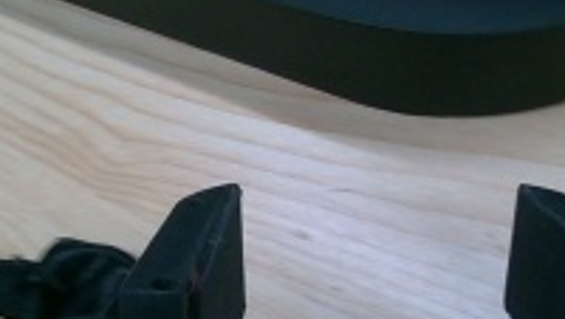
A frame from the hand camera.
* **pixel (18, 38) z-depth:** 218 mm.
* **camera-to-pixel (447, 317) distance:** 132 mm.
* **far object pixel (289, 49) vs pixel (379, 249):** Pixel (289, 49).
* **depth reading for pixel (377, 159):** 162 mm.
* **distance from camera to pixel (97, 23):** 215 mm.
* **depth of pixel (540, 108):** 162 mm.
